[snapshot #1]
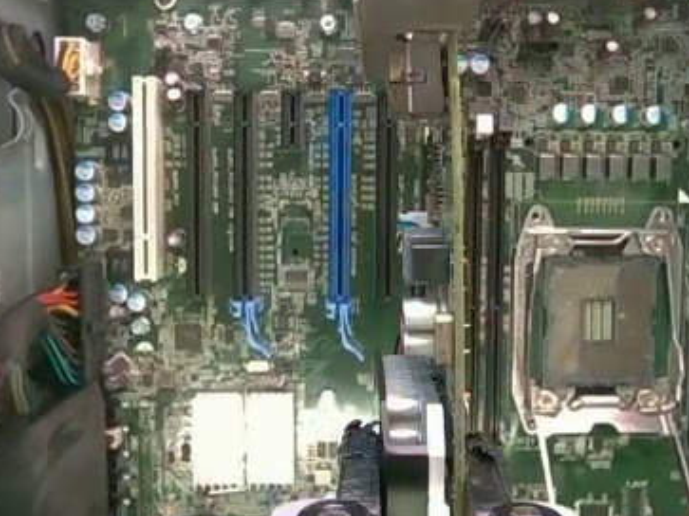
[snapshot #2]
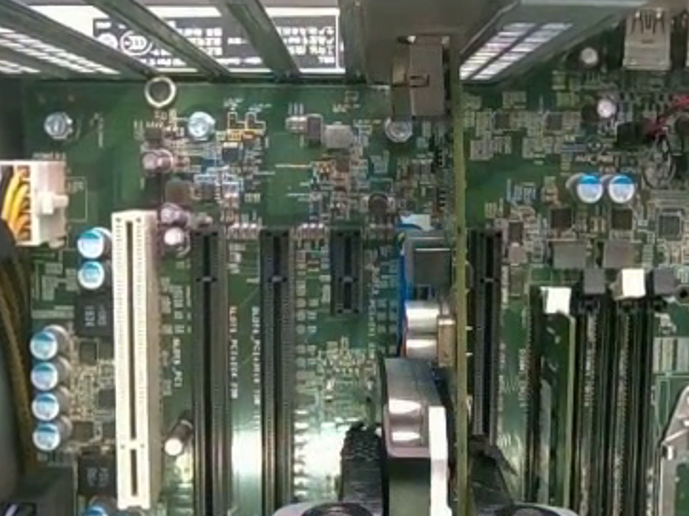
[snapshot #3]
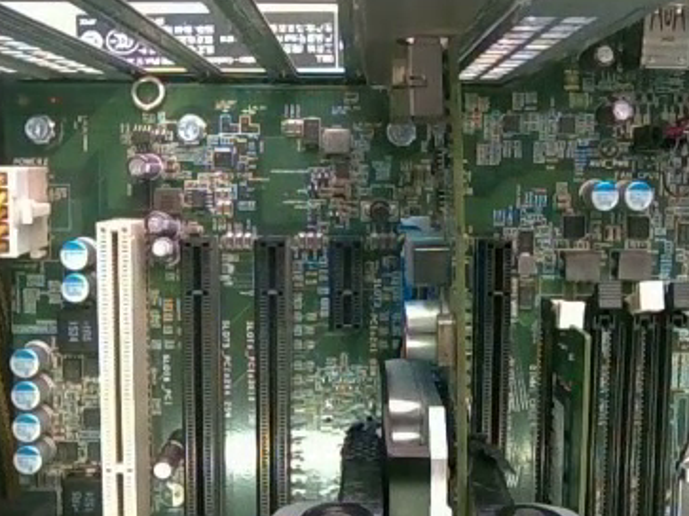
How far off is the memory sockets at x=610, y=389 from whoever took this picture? 8.4 inches
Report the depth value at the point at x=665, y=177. 8.2 inches
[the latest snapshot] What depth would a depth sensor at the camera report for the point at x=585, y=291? 8.3 inches
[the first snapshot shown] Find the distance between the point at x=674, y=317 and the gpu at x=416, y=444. 9.4 inches
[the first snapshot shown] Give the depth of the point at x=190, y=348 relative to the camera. 13.2 inches
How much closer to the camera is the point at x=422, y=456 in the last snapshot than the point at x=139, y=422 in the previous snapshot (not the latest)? 3.4 inches
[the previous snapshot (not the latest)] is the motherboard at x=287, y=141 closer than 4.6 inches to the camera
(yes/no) no
